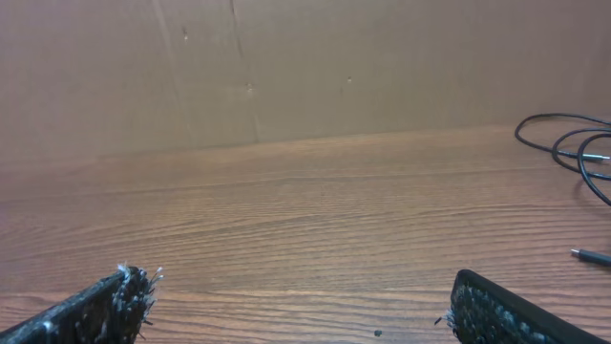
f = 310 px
[INFO] estimated 3D distance, the brown cardboard wall near <285, 66> to the point at <401, 67>: 21.3 cm
[INFO] point-to-point distance the point at <324, 18>–the point at <315, 190>: 30.2 cm
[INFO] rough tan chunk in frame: no
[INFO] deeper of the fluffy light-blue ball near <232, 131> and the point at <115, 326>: no fluffy light-blue ball visible
